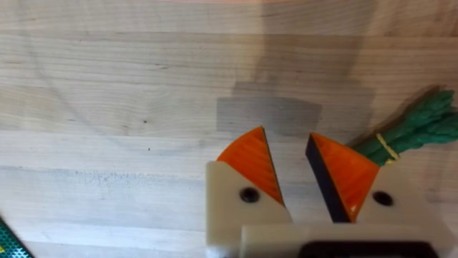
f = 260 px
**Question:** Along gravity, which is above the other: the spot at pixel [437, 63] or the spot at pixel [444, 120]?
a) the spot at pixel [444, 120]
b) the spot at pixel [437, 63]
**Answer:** a) the spot at pixel [444, 120]

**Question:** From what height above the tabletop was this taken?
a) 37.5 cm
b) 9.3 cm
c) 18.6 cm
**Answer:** c) 18.6 cm

